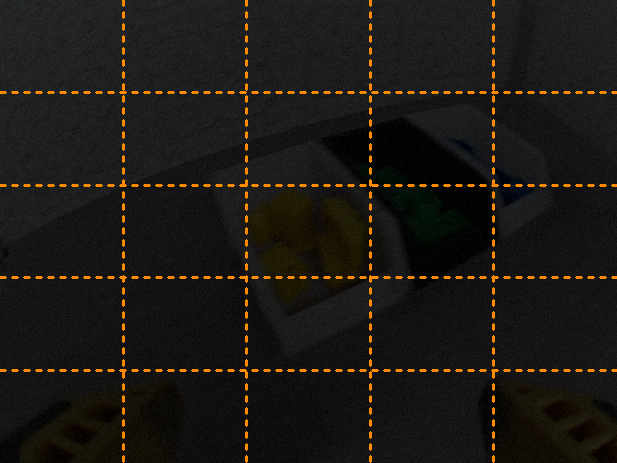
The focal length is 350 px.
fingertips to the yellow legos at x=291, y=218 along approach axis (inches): 9.2
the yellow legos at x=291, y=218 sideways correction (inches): 1.1 left
